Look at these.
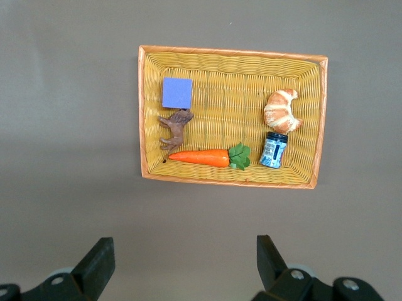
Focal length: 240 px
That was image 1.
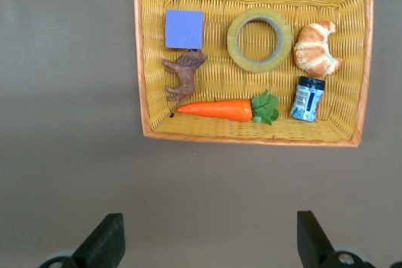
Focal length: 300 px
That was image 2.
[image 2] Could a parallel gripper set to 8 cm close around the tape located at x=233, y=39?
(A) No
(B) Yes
(A) No
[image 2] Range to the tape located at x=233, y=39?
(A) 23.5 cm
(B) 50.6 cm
(B) 50.6 cm
